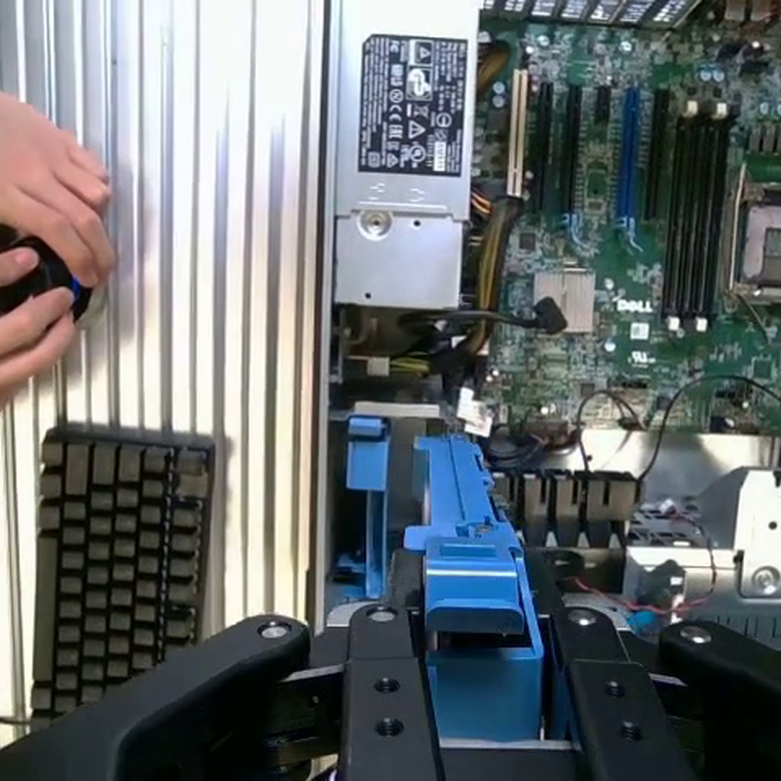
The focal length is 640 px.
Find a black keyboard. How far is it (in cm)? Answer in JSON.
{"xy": [119, 552], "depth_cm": 47.3}
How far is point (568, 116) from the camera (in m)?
0.449
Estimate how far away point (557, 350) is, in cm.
47.8
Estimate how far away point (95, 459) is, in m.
0.467
